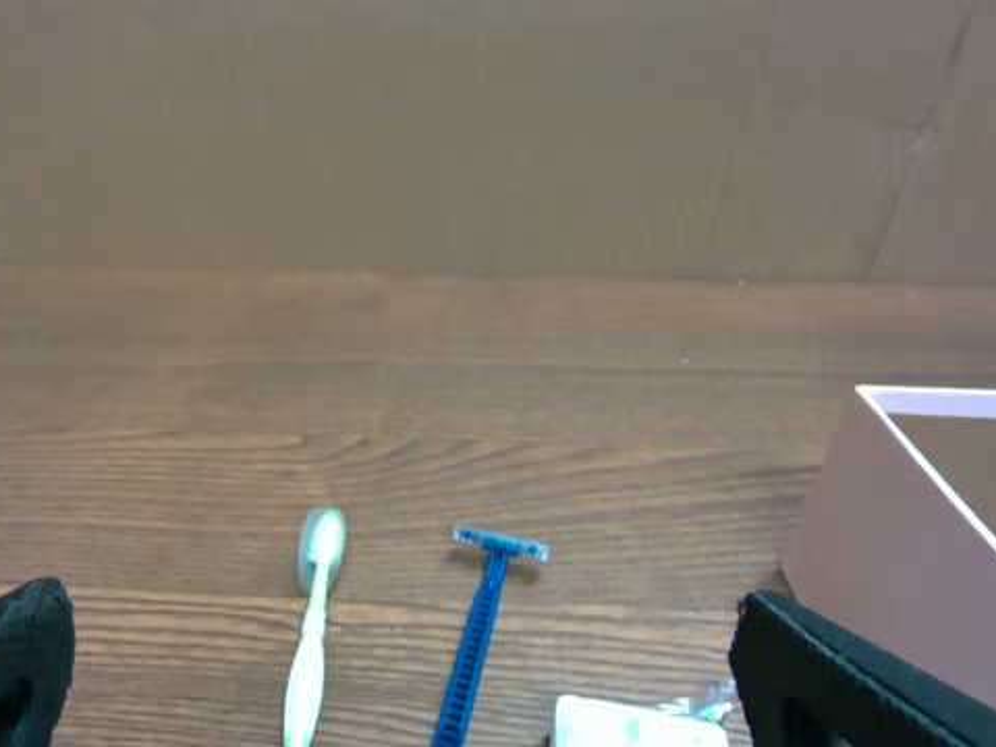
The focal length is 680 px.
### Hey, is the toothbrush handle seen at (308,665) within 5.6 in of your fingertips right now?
no

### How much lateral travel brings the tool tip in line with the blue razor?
right: 1.7 in

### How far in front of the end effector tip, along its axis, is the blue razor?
6.8 in

